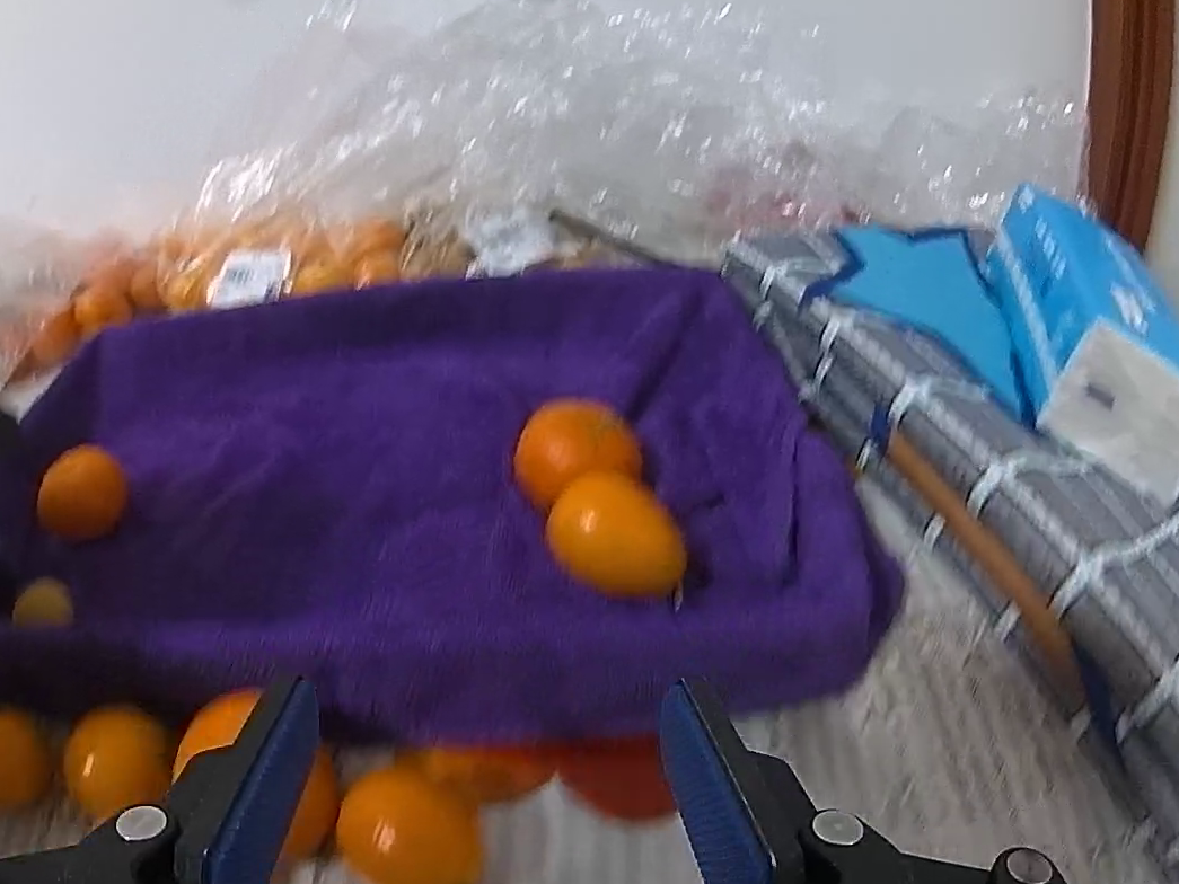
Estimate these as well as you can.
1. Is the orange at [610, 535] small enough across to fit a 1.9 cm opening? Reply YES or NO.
NO
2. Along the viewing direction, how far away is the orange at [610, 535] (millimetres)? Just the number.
191
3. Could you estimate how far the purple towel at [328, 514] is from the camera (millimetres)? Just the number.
248
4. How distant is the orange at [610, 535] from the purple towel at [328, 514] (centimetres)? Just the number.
10.9
